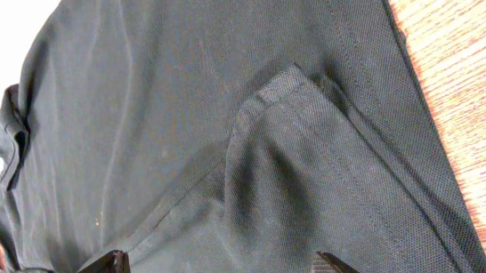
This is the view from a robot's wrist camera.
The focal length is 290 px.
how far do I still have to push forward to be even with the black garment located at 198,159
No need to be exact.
11cm.

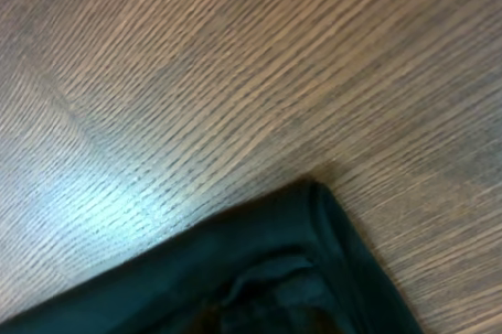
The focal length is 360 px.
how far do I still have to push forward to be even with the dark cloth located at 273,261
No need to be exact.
6cm.

